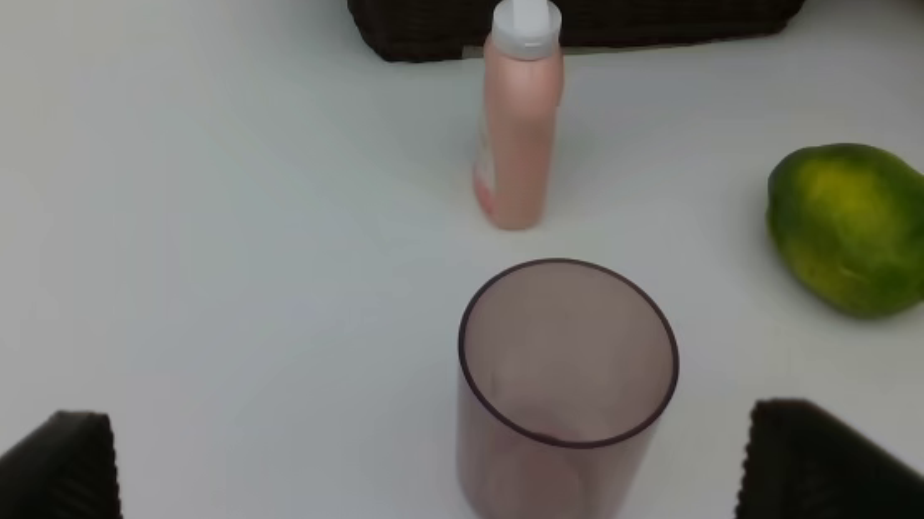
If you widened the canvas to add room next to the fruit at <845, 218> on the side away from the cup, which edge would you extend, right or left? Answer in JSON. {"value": "right"}
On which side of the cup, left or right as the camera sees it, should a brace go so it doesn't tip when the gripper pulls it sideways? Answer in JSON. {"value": "left"}
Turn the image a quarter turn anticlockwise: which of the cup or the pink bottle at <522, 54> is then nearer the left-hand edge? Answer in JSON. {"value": "the pink bottle"}
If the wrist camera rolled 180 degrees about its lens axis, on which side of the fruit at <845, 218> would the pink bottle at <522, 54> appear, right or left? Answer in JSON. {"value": "right"}
